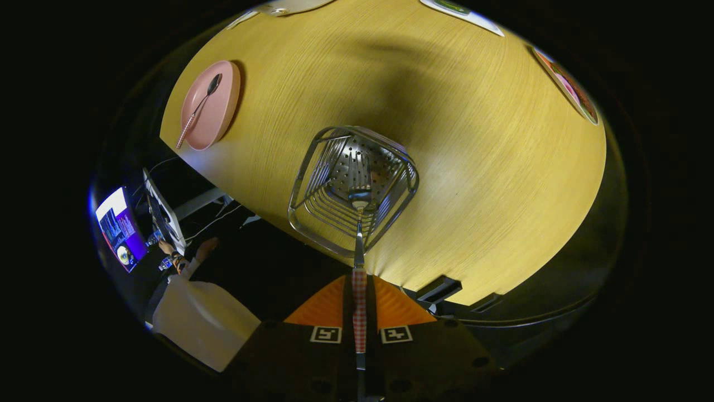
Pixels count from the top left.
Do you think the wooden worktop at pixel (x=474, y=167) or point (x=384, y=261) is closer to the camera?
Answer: the wooden worktop at pixel (x=474, y=167)
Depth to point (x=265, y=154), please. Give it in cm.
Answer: ~22.4 cm
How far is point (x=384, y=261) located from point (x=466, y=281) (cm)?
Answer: ~16.4 cm
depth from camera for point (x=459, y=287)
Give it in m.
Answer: ~0.255 m
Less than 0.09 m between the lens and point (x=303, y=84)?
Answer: no
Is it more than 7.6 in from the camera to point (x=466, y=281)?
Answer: yes
